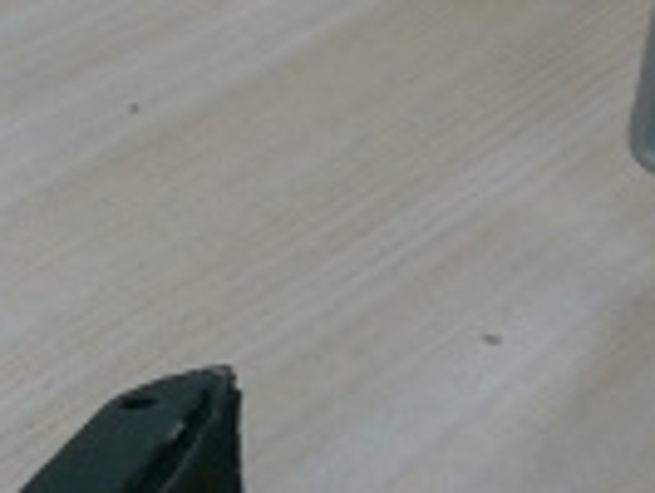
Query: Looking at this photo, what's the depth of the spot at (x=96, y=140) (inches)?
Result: roughly 7.7 in
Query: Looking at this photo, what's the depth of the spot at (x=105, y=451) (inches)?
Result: roughly 3.2 in
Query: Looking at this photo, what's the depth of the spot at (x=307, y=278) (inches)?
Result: roughly 6.7 in
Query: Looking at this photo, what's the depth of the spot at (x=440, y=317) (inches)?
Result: roughly 6.4 in
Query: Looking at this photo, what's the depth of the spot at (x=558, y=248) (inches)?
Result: roughly 6.7 in
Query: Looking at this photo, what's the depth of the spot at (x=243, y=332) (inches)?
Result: roughly 6.5 in
